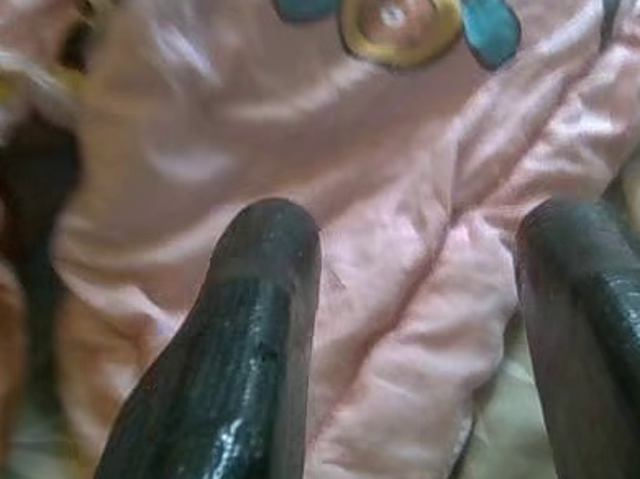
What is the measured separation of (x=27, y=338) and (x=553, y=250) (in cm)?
22.8

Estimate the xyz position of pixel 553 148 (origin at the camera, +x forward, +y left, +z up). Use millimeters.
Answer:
(300, -108, 42)

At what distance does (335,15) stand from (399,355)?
0.153 meters

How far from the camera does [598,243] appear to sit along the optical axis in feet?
0.250

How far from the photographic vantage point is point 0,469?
26.3 cm

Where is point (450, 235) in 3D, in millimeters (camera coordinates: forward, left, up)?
(289, -57, 2)

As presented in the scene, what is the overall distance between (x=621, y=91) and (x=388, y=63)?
114 millimetres

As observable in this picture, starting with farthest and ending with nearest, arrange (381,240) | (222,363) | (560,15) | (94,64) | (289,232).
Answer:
(560,15)
(381,240)
(94,64)
(289,232)
(222,363)

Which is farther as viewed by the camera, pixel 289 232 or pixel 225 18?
pixel 225 18

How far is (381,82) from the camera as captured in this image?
1.002ft

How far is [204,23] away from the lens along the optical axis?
0.872 ft

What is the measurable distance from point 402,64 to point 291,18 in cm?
5.8

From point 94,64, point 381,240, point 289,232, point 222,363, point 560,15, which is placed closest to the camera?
point 222,363

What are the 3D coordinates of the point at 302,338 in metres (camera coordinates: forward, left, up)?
(0.082, 0.002, -0.012)

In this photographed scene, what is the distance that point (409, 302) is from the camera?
0.278 m

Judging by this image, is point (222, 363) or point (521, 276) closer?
point (222, 363)

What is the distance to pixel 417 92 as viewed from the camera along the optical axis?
12.20 inches

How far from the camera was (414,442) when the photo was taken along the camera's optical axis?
0.253 m

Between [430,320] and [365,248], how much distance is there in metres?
0.042

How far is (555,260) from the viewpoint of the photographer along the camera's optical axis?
3.19 inches

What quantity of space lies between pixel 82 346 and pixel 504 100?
21.3 centimetres

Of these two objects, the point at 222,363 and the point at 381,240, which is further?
the point at 381,240

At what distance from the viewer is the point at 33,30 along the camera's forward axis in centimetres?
30.5
